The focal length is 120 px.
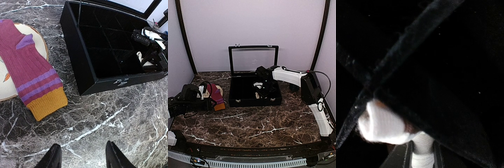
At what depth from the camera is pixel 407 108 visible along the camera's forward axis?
3.6cm

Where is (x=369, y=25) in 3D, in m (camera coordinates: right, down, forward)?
(-0.032, -0.037, 0.066)

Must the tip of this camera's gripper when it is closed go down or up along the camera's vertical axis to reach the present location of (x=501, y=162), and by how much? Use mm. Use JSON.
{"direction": "down", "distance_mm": 17}

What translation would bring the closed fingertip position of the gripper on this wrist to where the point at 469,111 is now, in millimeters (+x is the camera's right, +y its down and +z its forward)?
(37, -8, 7)

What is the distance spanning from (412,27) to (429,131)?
0.03 metres

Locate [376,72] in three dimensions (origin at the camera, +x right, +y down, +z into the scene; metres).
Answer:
(-0.012, -0.003, 0.032)

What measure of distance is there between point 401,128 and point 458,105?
5.2 centimetres

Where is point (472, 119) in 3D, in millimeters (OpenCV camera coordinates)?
(38, 26, 78)

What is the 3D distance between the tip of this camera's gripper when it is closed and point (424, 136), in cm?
2.4

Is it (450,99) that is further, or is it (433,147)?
(450,99)

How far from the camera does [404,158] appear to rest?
1.76 inches

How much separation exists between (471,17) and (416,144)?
8.3cm

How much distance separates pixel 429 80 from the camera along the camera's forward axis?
7.2 cm

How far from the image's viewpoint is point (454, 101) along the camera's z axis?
0.08 meters

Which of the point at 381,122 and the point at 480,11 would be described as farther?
the point at 480,11

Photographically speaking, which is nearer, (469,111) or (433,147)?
(433,147)

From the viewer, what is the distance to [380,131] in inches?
1.50

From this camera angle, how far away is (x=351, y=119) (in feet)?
0.14

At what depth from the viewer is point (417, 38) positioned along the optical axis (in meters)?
0.03

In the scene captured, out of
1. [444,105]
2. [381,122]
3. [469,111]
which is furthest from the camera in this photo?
[469,111]

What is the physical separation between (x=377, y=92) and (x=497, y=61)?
0.275 ft

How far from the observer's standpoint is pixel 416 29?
27mm

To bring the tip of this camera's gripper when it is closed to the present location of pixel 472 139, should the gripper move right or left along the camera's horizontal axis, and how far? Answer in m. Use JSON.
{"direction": "right", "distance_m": 0.025}

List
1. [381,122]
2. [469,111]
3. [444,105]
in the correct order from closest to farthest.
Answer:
[381,122] → [444,105] → [469,111]

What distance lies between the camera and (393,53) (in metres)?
0.03

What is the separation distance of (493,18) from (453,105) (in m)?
0.07

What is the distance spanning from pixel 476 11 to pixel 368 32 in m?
0.07
